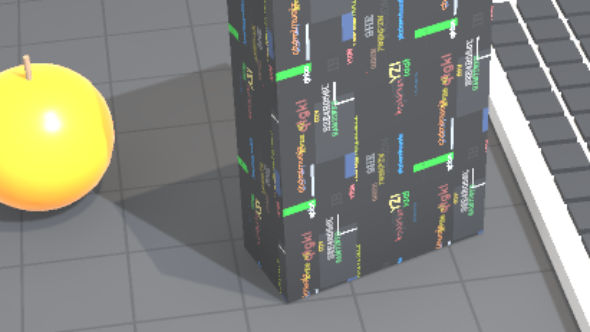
Q: What is the distance between the box at (361, 56) and the point at (583, 124), measured point to point? I need it in inches.
A: around 5.6 in
Q: Need depth of the point at (155, 19) from the camera. I need it in inches.
A: around 29.7 in
Q: Is the box at (361, 56) or is the point at (504, 68) the farther one from the camera?
A: the point at (504, 68)
